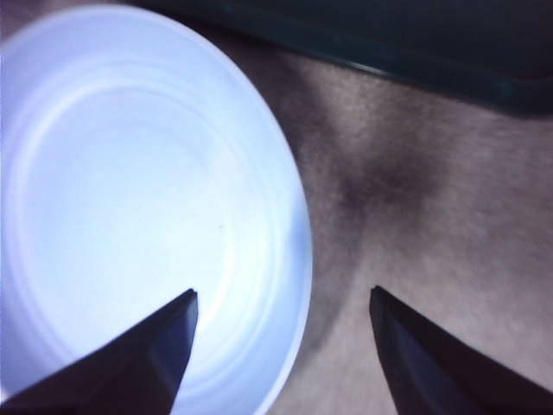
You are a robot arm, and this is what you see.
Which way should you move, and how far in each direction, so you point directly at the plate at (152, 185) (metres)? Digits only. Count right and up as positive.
(-0.064, 0.014)
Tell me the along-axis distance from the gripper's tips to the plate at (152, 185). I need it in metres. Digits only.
0.075
